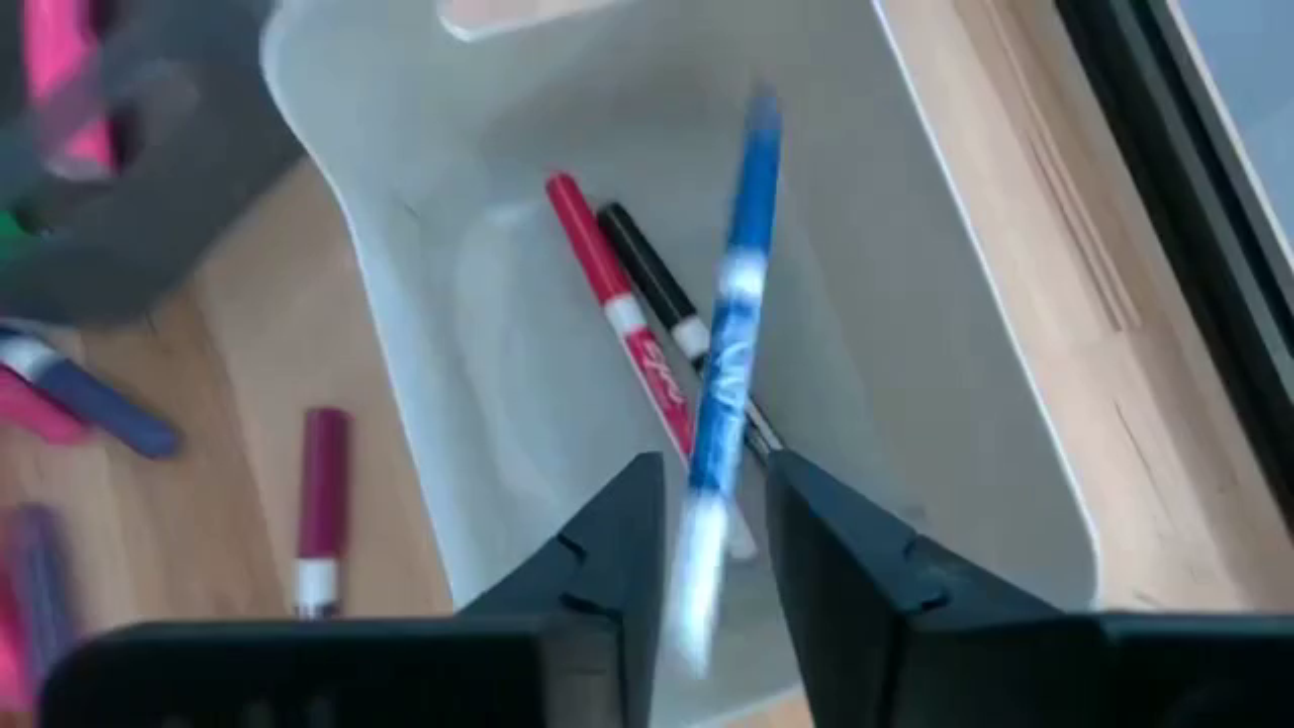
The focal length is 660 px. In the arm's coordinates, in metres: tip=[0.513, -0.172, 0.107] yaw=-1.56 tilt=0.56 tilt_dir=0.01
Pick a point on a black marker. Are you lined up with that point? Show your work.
Black marker: at (654, 280)
Spot straight below the gripper: (694, 487)
Offset right in the image ≈ -0.012 m
Offset up in the image ≈ 0.062 m
Image right, in the arm's axes = (cos(yaw), sin(yaw)) = (cos(-1.56), sin(-1.56)) = (0.011, -1.000)
Image up, in the arm's axes = (-sin(yaw), cos(yaw)) = (1.000, 0.011)
Move = offset right × image right + offset up × image up = -0.012 × (0.011, -1.000) + 0.062 × (1.000, 0.011) = (0.062, 0.013) m
New position = tip + move = (0.513, -0.172) + (0.062, 0.013) = (0.575, -0.159) m
Length of the move = √(0.062² + 0.013²) = 0.063 m
Lined up (within 0.02 m)? 0.063 ≥ 0.02, so no
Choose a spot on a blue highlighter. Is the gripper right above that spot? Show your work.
Blue highlighter: at (37, 362)
Spot straight below the gripper: (694, 487)
Offset right in the image ≈ -0.200 m
Offset up in the image ≈ 0.037 m
Image right, in the arm's axes = (cos(yaw), sin(yaw)) = (cos(-1.56), sin(-1.56)) = (0.011, -1.000)
Image up, in the arm's axes = (-sin(yaw), cos(yaw)) = (1.000, 0.011)
Move = offset right × image right + offset up × image up = -0.200 × (0.011, -1.000) + 0.037 × (1.000, 0.011) = (0.035, 0.200) m
New position = tip + move = (0.513, -0.172) + (0.035, 0.200) = (0.548, 0.028) m
Length of the move = √(0.035² + 0.200²) = 0.203 m
Lined up (within 0.02 m)? 0.203 ≥ 0.02, so no
